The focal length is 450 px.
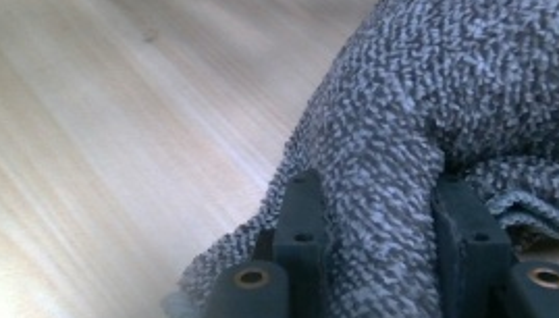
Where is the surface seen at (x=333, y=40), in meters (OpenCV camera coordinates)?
(0.018, -0.039, 0.150)

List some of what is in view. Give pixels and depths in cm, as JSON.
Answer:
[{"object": "cloth", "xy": [539, 86], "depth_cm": 7.7}]

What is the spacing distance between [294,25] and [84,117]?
76 mm

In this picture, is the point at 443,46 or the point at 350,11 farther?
the point at 350,11

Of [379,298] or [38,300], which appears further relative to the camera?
[38,300]

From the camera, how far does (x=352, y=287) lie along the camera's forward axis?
0.241 feet

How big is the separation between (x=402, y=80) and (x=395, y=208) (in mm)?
26

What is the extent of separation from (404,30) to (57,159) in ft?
0.38

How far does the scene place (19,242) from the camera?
0.461 feet

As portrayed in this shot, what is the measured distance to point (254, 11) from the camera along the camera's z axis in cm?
16.3

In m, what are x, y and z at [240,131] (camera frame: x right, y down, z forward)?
(-0.012, -0.008, 0.142)

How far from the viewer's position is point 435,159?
0.277 ft

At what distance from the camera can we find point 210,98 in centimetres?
15.0

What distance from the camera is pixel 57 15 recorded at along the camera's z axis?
182 mm

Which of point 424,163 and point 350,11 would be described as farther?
point 350,11

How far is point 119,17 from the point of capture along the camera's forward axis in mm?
175

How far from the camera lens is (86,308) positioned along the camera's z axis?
127 mm
